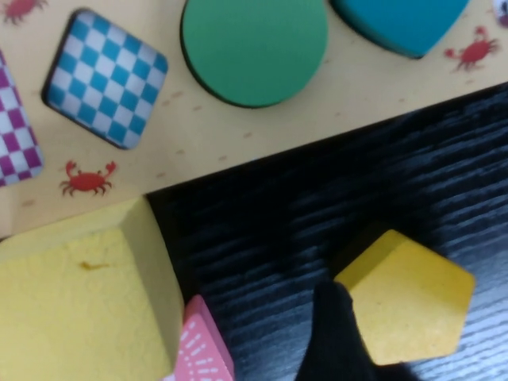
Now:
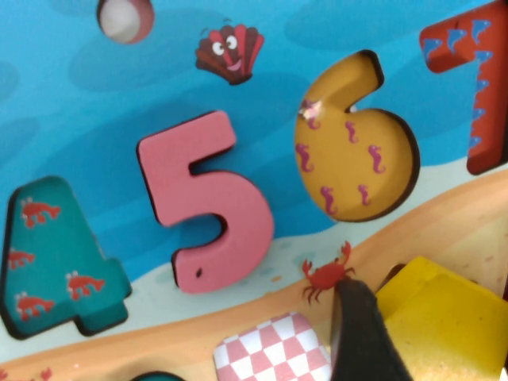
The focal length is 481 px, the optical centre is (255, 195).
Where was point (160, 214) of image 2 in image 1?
out of view
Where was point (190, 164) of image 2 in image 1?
out of view
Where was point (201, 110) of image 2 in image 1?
out of view
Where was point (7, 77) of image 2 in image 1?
out of view
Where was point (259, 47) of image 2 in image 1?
out of view
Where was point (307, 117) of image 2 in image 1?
out of view
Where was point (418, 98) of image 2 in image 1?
out of view
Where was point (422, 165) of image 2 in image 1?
out of view
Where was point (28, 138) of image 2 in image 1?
out of view
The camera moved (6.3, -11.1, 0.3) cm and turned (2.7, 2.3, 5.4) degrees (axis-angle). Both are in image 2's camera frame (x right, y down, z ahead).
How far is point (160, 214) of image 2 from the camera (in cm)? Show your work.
Same point in image 1: out of view, so can't triangulate
Estimated depth ≈ 10.9 cm
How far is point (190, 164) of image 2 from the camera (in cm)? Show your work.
Same point in image 1: out of view, so can't triangulate
Estimated depth ≈ 10.9 cm
